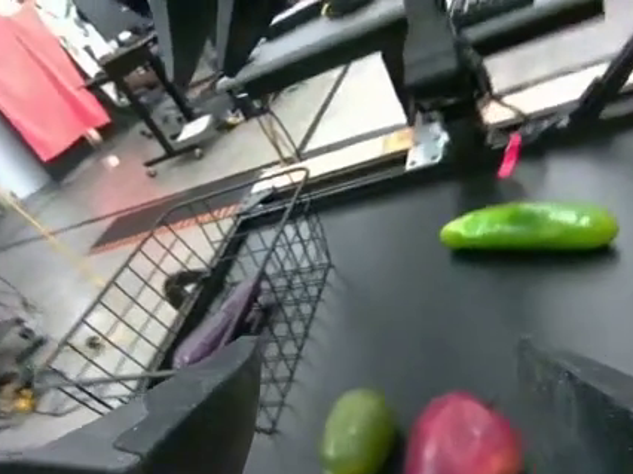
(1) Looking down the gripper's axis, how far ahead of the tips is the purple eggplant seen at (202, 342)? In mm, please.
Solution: 367mm
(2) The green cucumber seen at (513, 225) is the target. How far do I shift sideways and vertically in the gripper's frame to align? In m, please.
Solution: 0.149m to the right; 0.061m down
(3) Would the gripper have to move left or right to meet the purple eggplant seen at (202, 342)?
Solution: left
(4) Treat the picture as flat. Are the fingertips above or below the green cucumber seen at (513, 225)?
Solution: below
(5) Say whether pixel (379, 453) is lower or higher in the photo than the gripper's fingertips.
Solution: lower
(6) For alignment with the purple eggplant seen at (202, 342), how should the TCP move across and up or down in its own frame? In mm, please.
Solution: 168mm to the left; 194mm down
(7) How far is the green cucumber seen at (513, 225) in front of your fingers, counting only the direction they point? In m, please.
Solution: 0.358m
